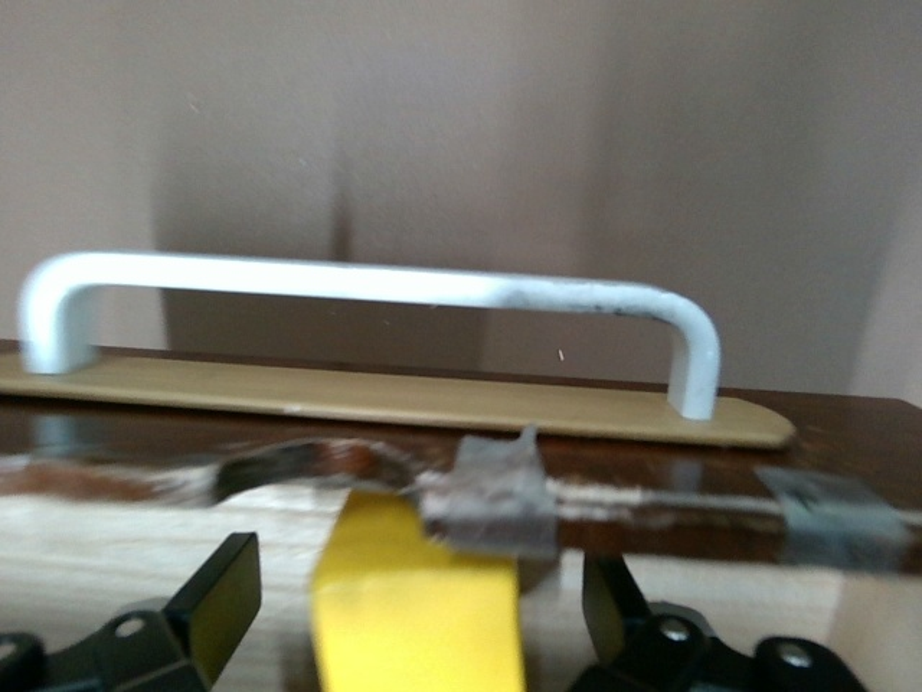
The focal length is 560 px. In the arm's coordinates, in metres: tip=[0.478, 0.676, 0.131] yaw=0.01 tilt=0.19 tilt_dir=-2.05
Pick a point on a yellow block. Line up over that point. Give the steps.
Yellow block: pixel (411, 613)
Going straight down, the gripper lands at: (427, 551)
Error right in the image ≈ 0.000 m
Error up in the image ≈ 0.002 m
Image right, in the arm's axes = (cos(yaw), sin(yaw)) = (cos(0.01), sin(0.01)) = (1.000, 0.010)
Image up, in the arm's axes = (-sin(yaw), cos(yaw)) = (-0.010, 1.000)
Move = error right × image right + error up × image up = 0.000 × (1.000, 0.010) + 0.002 × (-0.010, 1.000) = (0.000, 0.002) m
Target = tip + move = (0.478, 0.676) + (0.000, 0.002) = (0.478, 0.678) m
Length of the move = √(0.000² + 0.002²) = 0.002 m
Lined up to begin with (within 0.02 m)? 0.002 < 0.02, so yes
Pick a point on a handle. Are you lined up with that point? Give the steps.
Handle: pixel (55, 302)
Going straight down, the gripper lands at: (427, 551)
Error right in the image ≈ -0.087 m
Error up in the image ≈ 0.078 m
Image right, in the arm's axes = (cos(yaw), sin(yaw)) = (cos(0.01), sin(0.01)) = (1.000, 0.010)
Image up, in the arm's axes = (-sin(yaw), cos(yaw)) = (-0.010, 1.000)
Move = error right × image right + error up × image up = -0.087 × (1.000, 0.010) + 0.078 × (-0.010, 1.000) = (-0.088, 0.077) m
Target = tip + move = (0.478, 0.676) + (-0.088, 0.077) = (0.390, 0.753) m
Length of the move = √((-0.088)² + 0.077²) = 0.117 m
Lined up (within 0.02 m)? 0.117 ≥ 0.02, so no
